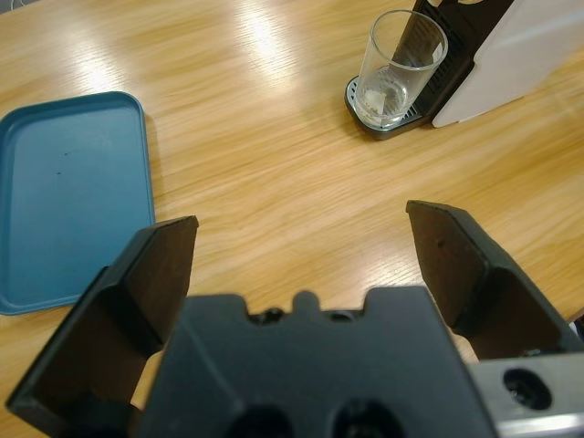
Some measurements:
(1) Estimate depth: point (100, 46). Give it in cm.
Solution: That's 34.8cm.
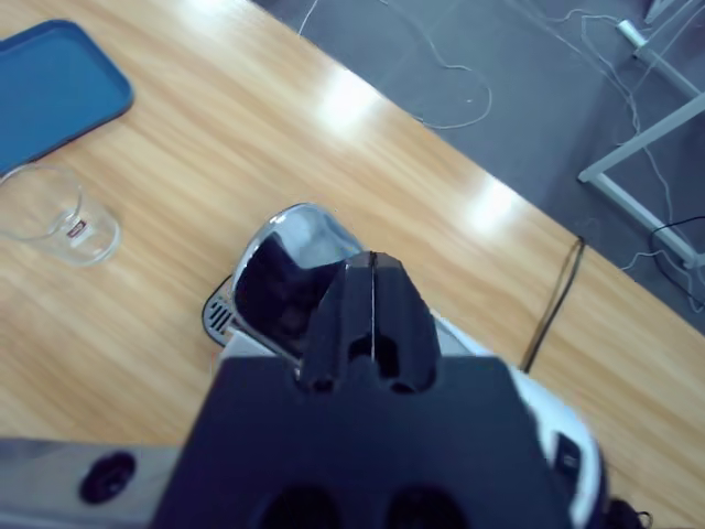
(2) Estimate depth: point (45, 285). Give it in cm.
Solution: That's 31.8cm.
